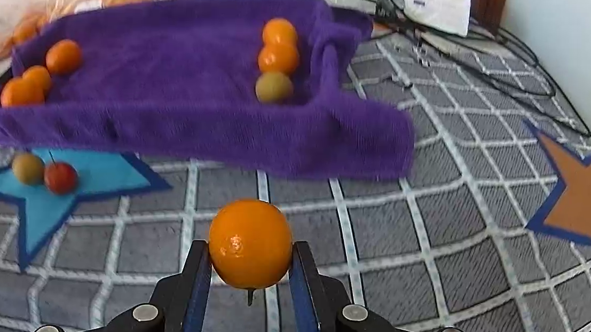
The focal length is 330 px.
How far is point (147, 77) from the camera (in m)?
0.279
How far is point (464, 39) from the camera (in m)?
0.330
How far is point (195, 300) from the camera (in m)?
0.086
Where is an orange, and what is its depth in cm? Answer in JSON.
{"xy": [250, 233], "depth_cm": 10.8}
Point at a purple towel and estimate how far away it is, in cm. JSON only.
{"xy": [164, 81], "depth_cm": 27.1}
